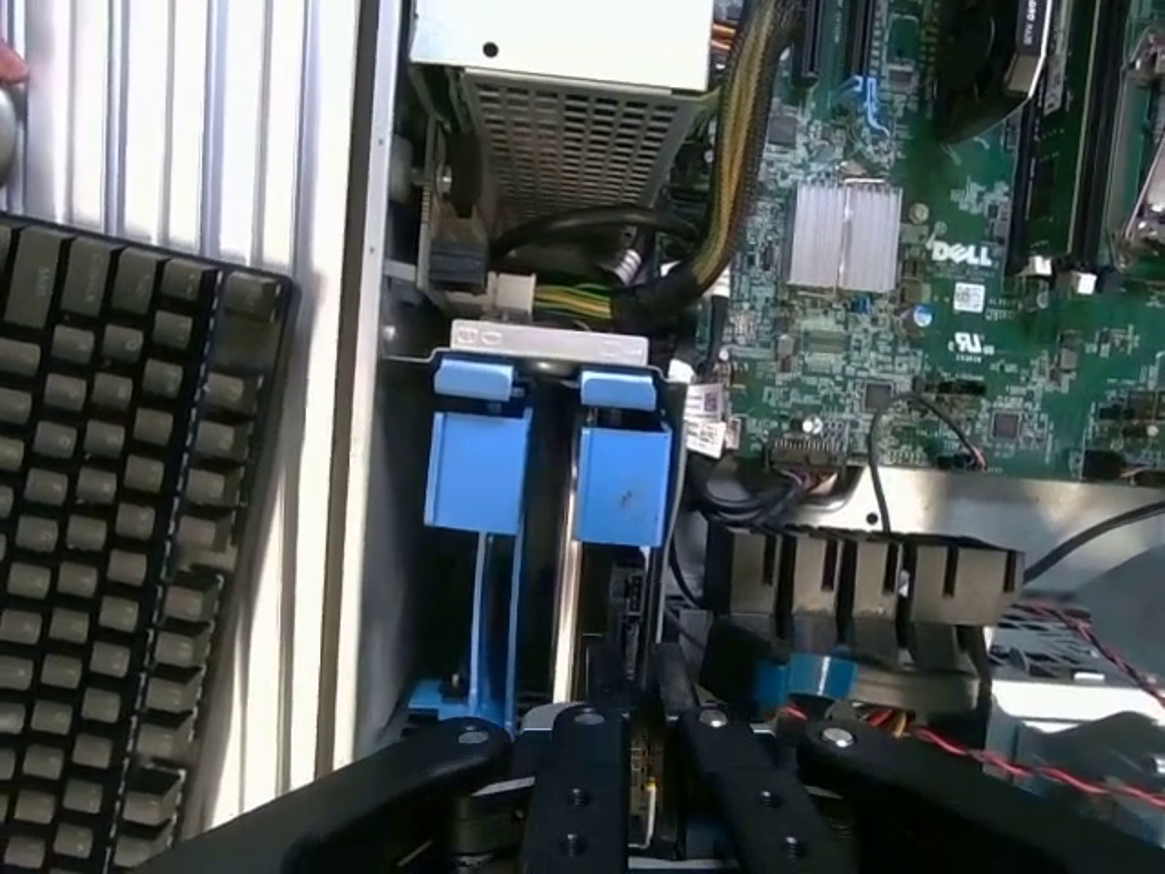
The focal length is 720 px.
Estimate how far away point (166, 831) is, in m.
0.30
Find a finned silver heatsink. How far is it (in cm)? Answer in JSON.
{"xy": [847, 226], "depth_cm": 29.4}
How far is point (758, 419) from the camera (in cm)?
30.6
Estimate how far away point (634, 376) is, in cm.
16.4
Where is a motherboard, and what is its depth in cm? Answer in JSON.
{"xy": [949, 244], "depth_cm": 30.5}
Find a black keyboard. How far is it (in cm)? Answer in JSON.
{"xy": [142, 354], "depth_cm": 28.1}
